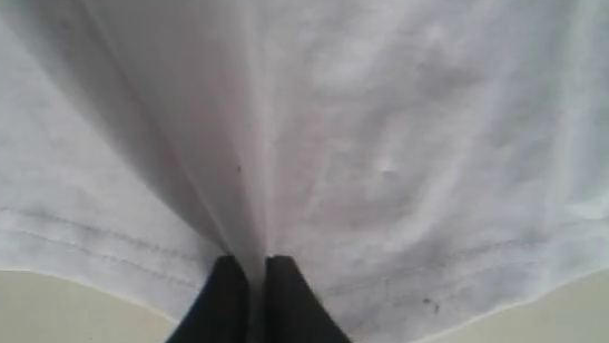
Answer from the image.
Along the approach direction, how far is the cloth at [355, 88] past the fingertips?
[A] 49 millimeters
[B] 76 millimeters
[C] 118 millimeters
A
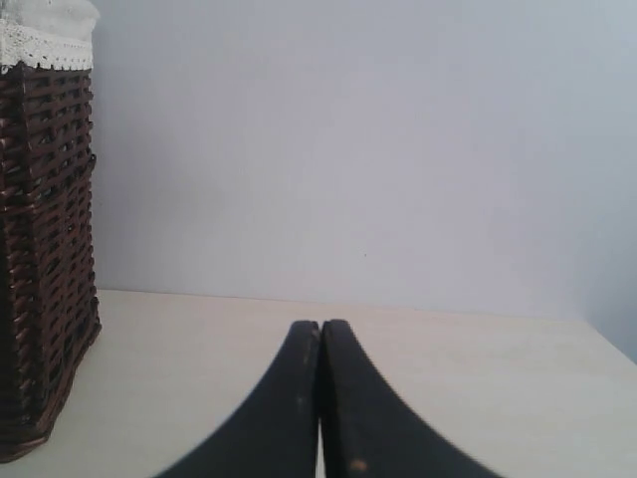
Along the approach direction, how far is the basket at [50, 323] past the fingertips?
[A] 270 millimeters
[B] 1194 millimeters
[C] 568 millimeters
A
